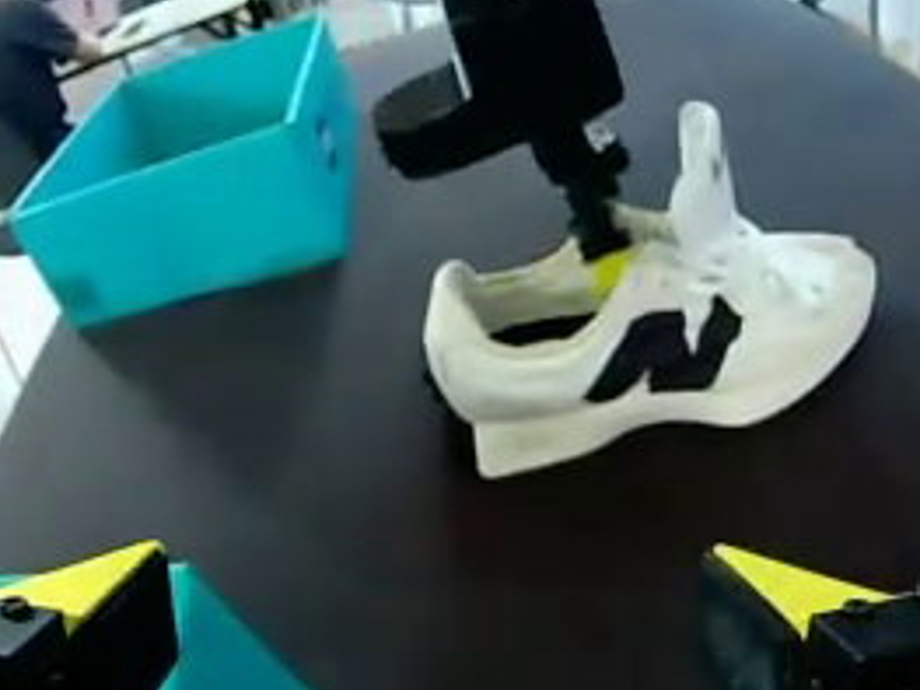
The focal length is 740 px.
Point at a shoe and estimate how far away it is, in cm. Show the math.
Position in the image: (722, 320)
Endpoints: (475, 430), (769, 235)
Apparent size = √((769 - 475)² + (430 - 235)²) = 353 px
Physical size ≈ 20.5 cm
Distance from the camera = focal length · physical size / apparent size = 740 · 20.5 / 353 = 43.0 cm
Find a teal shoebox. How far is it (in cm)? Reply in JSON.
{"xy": [204, 180], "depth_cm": 60.7}
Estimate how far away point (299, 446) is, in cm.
49.1
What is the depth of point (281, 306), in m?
0.632
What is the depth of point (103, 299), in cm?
66.9
